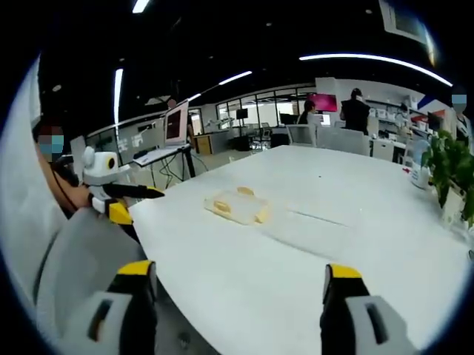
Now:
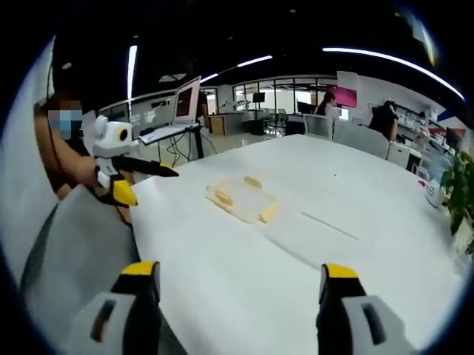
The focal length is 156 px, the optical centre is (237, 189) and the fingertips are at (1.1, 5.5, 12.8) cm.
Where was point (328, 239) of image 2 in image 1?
[321, 230]
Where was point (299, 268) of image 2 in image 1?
[298, 256]
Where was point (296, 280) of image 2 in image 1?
[297, 266]
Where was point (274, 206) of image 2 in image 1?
[266, 209]
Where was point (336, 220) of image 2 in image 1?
[326, 212]
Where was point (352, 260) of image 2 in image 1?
[346, 246]
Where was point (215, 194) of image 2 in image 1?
[214, 204]
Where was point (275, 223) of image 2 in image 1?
[271, 222]
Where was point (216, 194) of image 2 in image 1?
[215, 204]
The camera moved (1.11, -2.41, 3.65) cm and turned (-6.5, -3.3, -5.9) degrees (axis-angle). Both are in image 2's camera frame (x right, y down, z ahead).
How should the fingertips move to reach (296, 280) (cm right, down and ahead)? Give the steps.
In image 1: (297, 266)
Lens distortion: too large to triangulate
Depth by eye ≈ 18.8 cm
Right of the camera ≈ 8.6 cm
Down from the camera ≈ 13.4 cm
From the fingertips = (right, down, depth) - fingertips = (8.6, 13.4, 18.8) - (1.1, 5.5, 12.8) = (7.5, 7.9, 6.0) cm
Would the fingertips close on that exact spot? no
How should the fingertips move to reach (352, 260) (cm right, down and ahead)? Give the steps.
In image 1: (346, 246)
Lens distortion: too large to triangulate
Depth by eye ≈ 19.3 cm
Right of the camera ≈ 19.6 cm
Down from the camera ≈ 12.2 cm
From the fingertips = (right, down, depth) - fingertips = (19.6, 12.2, 19.3) - (1.1, 5.5, 12.8) = (18.5, 6.7, 6.5) cm
Would the fingertips close on that exact spot? no
